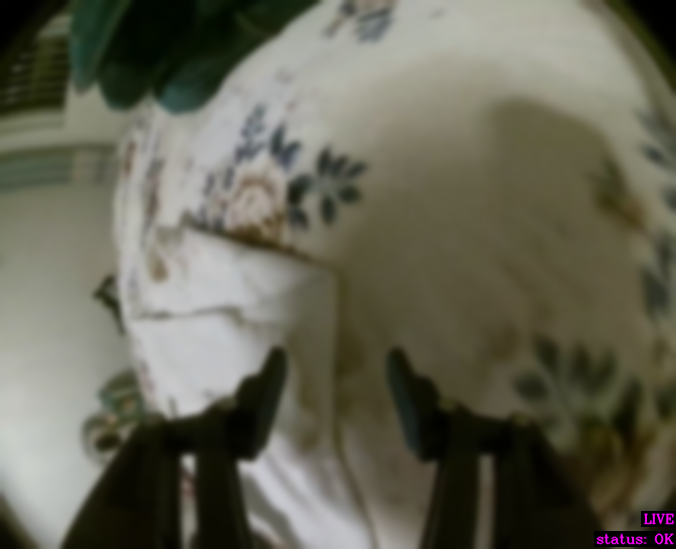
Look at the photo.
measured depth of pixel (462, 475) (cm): 4.4
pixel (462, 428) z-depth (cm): 6.1
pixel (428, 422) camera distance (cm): 6.7
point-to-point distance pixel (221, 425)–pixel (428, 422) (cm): 6.2
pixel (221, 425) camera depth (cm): 6.1
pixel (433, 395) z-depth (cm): 7.9
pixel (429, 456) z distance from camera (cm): 6.0
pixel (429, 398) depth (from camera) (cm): 7.8
